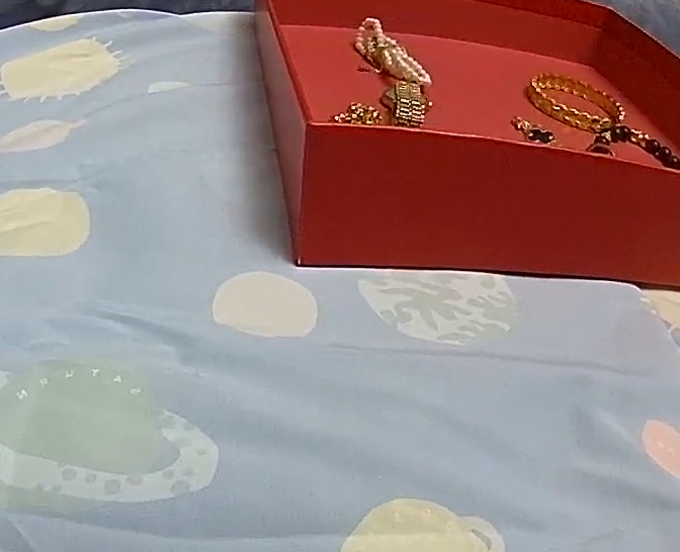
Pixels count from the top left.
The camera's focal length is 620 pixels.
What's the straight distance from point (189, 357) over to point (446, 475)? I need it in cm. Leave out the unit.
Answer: 7.1
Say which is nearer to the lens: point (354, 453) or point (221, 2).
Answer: point (354, 453)
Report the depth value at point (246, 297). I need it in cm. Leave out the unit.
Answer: 17.9
